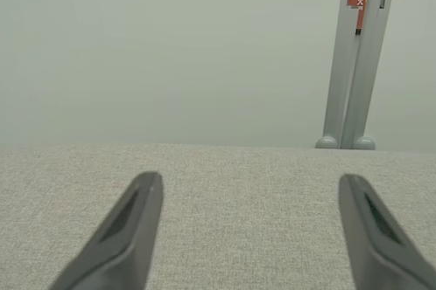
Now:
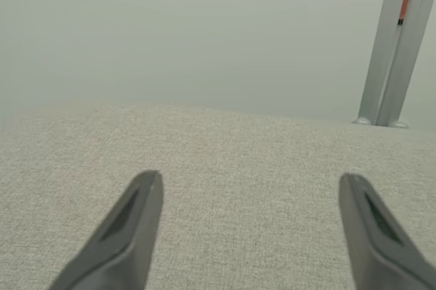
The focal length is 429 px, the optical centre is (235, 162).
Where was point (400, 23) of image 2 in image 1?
[358, 34]
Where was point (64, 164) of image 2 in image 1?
out of view
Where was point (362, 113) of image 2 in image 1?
[326, 132]
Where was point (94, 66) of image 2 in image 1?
[44, 101]
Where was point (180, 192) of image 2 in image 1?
hidden
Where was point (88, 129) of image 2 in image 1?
[27, 178]
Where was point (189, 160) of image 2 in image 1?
hidden
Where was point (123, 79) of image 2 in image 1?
[76, 112]
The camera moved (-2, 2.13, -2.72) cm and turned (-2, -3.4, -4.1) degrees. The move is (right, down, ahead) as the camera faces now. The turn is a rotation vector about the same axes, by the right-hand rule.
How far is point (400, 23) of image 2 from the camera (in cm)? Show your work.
In image 1: (358, 34)
Lens distortion: small
Without the rotation = (358, 34) rotated by (2, 3.4, 4.1) degrees = (397, 25)
Parallax in x = 397 - 400 = -3 px, too small to triangulate
Estimated depth ≈ 70.9 cm
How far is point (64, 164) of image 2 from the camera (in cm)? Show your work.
In image 1: out of view, so can't triangulate
Estimated depth ≈ 36.7 cm
